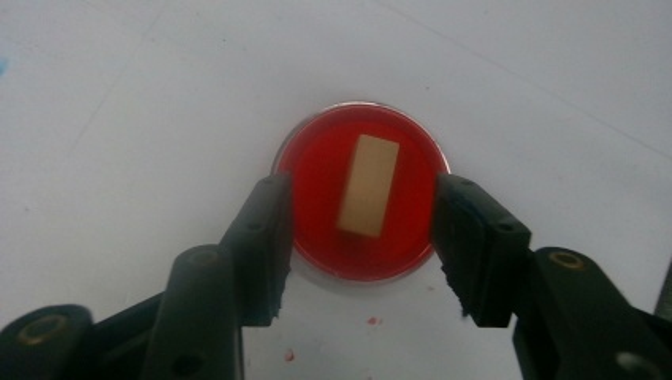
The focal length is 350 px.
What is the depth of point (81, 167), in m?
0.15
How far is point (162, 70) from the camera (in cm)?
15.8
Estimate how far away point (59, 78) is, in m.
0.15
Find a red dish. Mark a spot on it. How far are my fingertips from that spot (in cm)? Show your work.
Where the fingertips would meet: pixel (362, 209), depth ≈ 11.2 cm
Red dish: pixel (316, 193), depth ≈ 14.6 cm
Ahead = object depth - fingertip depth = 14.6 - 11.2 = 3.4 cm
Right of the fingertips ≈ -1.7 cm
Down from the fingertips ≈ -0.5 cm
Straight-line distance = √(ahead² + right² + down²) = √(3.4² + (-1.7)² + (-0.5)²) = 3.8 cm
